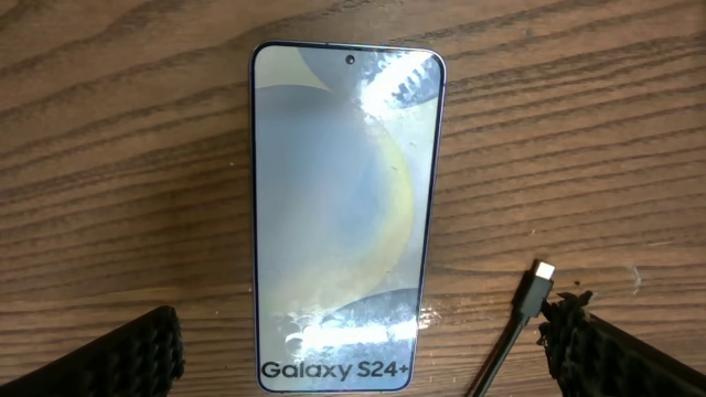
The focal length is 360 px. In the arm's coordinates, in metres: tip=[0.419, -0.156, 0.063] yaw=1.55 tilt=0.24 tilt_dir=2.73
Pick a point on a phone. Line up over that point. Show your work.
Phone: at (346, 98)
Going straight down, the gripper lands at: (338, 244)
Error right in the image ≈ 0.003 m
Error up in the image ≈ 0.061 m
Image right, in the arm's axes = (cos(yaw), sin(yaw)) = (cos(1.55), sin(1.55)) = (0.021, 1.000)
Image up, in the arm's axes = (-sin(yaw), cos(yaw)) = (-1.000, 0.021)
Move = error right × image right + error up × image up = 0.003 × (0.021, 1.000) + 0.061 × (-1.000, 0.021) = (-0.061, 0.004) m
New position = tip + move = (0.419, -0.156) + (-0.061, 0.004) = (0.358, -0.152) m
Distance to move = √((-0.061)² + 0.004²) = 0.061 m
Lined up before moving (within 0.02 m)? 0.061 ≥ 0.02, so no
